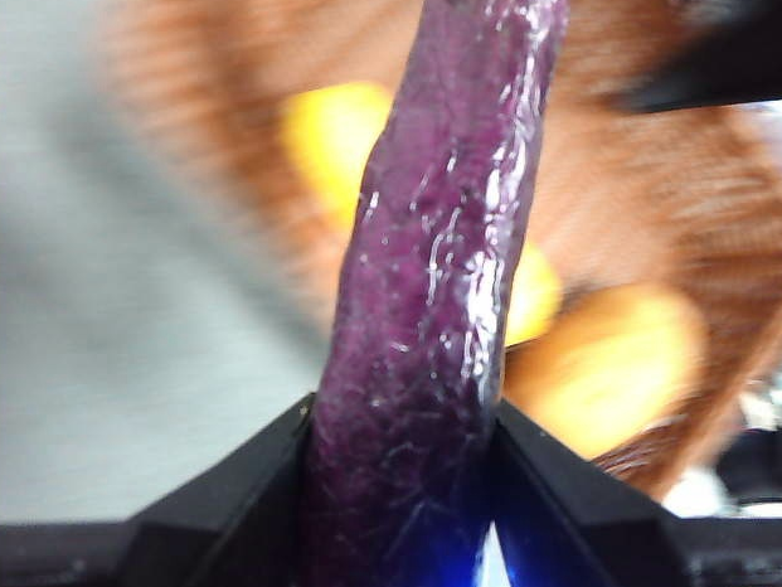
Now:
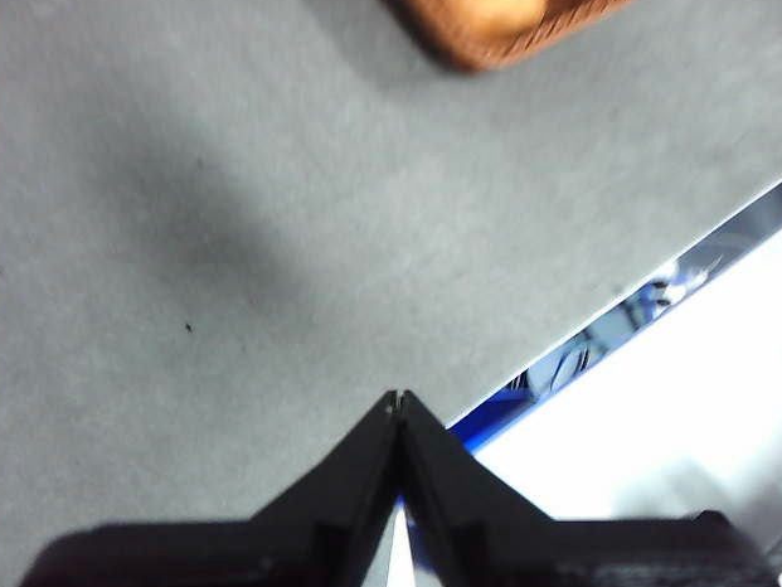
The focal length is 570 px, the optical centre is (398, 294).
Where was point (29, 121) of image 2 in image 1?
out of view
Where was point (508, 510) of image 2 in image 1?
on the gripper
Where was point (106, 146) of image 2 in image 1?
out of view
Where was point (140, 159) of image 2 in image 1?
out of view
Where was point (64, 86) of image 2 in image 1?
out of view
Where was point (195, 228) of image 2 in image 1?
out of view
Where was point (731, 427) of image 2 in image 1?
out of view
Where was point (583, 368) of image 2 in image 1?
out of view
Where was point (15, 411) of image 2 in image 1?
out of view
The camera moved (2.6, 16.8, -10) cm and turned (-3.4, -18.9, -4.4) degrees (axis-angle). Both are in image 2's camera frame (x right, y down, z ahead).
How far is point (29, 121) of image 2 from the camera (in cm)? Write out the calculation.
Match in image 1: out of view, so can't triangulate
Estimated depth ≈ 39.6 cm
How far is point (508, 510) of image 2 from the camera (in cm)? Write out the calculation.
Match in image 1: it moves with the camera, so can't triangulate
Estimated depth ≈ 8.0 cm
